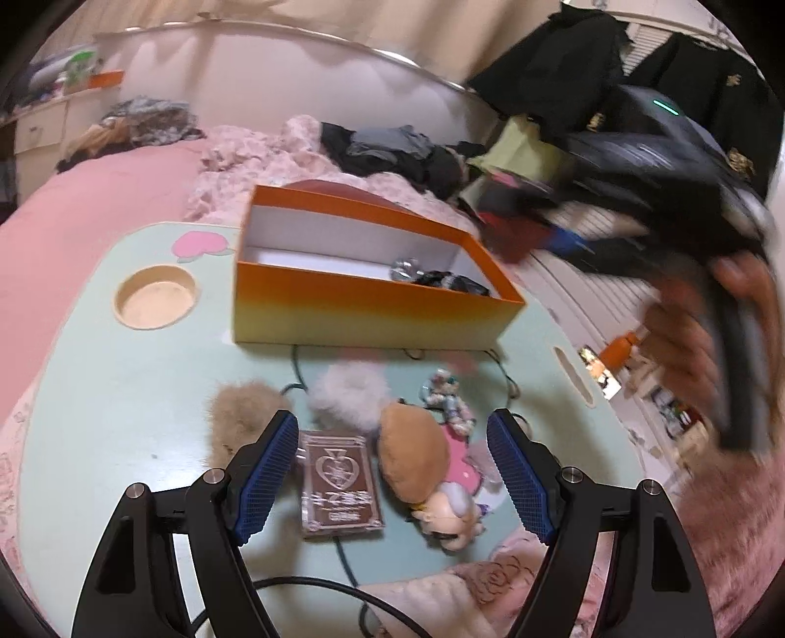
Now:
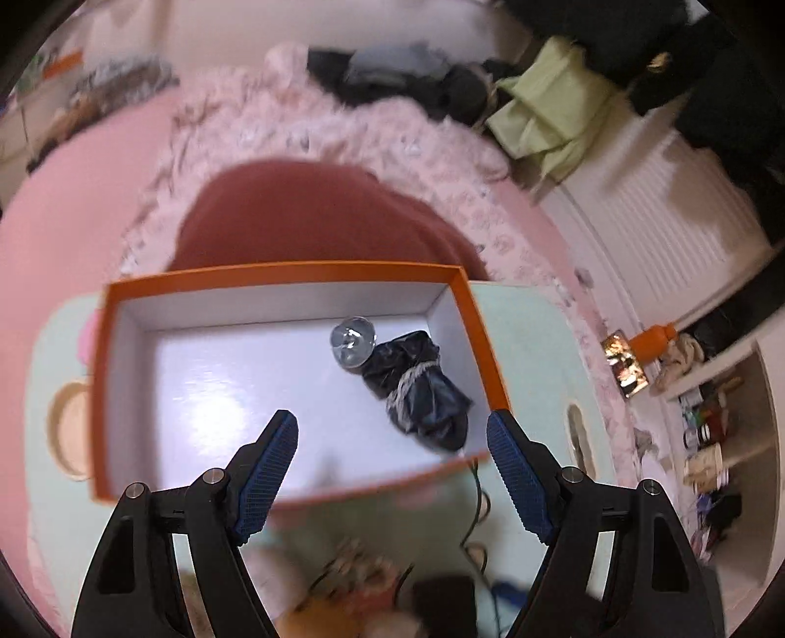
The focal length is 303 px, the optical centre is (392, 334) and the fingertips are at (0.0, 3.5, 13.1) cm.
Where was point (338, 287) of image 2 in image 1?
[395, 235]
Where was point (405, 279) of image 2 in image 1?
[435, 237]
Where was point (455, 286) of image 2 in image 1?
[465, 245]
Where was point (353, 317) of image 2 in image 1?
[403, 257]
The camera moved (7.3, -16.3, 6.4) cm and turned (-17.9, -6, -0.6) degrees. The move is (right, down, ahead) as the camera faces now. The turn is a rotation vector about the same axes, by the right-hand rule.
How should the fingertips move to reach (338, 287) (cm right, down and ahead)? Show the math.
In image 1: (395, 235)
Lens distortion: small
Without the rotation = (395, 235) rotated by (17.9, 6, 0.6) degrees = (432, 113)
Parallax in y = 113 - 287 = -174 px
Pixels from centre = 113 - 334 = -221 px
Depth = (focal length * move down - pixels from centre * move ahead) / parallax = (303 * (-16.3) - (-221) * 6.4) / (-174) = (-4938.9 - (-1414.4)) / (-174) = -3524.5 / (-174) = 20.3 cm
Right of the camera = (x - centre x) * depth / focal length = (338 - 392) * 20.3 / 303 = -3.6 cm
Down from the camera = (y - centre y) * depth / focal length = (287 - 334) * 20.3 / 303 = -3.1 cm
Offset = (right, down, depth) - fingertips = (-3.6, -3.1, 20.3) - (0.0, 3.5, 13.1) = (-3.6, -6.6, 7.2) cm
Would closing now pinch that exact spot? no
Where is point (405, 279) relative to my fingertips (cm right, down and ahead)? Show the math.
In image 1: (435, 237)
Lens distortion: small
Without the rotation = (435, 237) rotated by (17.9, 6, 0.6) degrees = (481, 113)
Parallax in y = 113 - 279 = -166 px
Pixels from centre = 113 - 334 = -221 px
Depth = (focal length * move down - pixels from centre * move ahead) / parallax = (303 * (-16.3) - (-221) * 6.4) / (-166) = (-4938.9 - (-1414.4)) / (-166) = -3524.5 / (-166) = 21.2 cm
Right of the camera = (x - centre x) * depth / focal length = (405 - 392) * 21.2 / 303 = 0.9 cm
Down from the camera = (y - centre y) * depth / focal length = (279 - 334) * 21.2 / 303 = -3.8 cm
Offset = (right, down, depth) - fingertips = (0.9, -3.8, 21.2) - (0.0, 3.5, 13.1) = (0.9, -7.3, 8.1) cm
Would closing now pinch that exact spot? no
